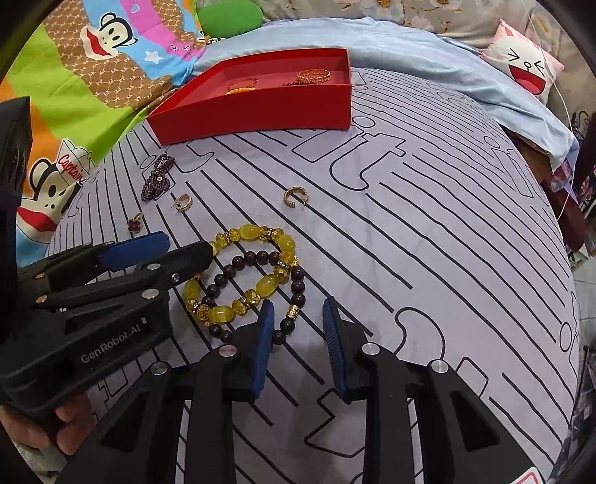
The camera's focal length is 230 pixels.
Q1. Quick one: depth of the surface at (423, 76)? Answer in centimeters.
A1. Estimated at 35.0 centimeters.

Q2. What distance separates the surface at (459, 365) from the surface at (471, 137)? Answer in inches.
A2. Roughly 10.0 inches.

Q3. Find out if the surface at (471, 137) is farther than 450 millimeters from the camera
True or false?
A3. False

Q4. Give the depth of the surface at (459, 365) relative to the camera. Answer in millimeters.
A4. It's 96 millimeters away.

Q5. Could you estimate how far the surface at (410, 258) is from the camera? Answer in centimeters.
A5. 13.3 centimeters, roughly.

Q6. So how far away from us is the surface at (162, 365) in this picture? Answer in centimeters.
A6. The depth is 6.3 centimeters.

